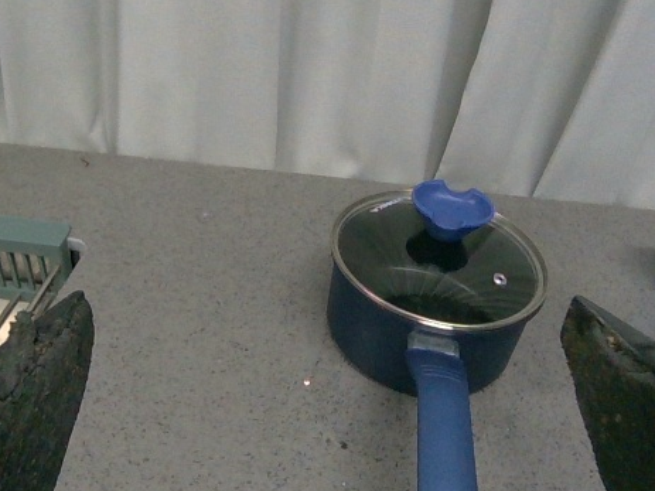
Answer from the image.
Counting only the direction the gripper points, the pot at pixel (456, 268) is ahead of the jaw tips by 29 cm.
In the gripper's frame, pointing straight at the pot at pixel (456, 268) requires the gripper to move down.
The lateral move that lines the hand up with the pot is 14 cm right.
